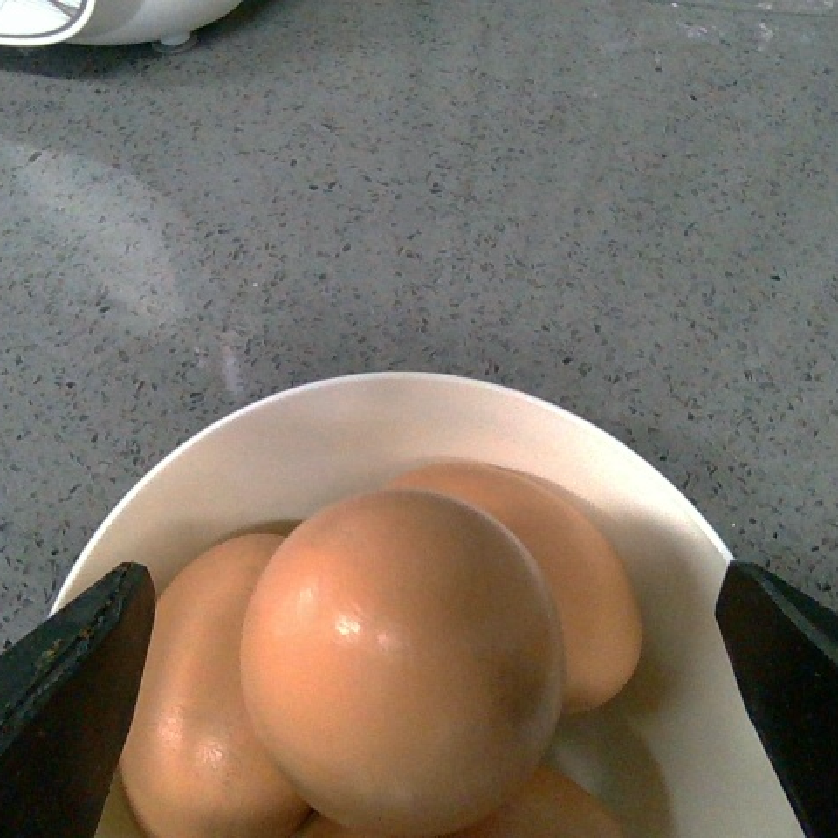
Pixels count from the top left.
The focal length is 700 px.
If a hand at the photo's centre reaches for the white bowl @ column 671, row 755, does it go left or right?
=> right
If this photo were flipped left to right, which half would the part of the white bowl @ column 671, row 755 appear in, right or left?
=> left
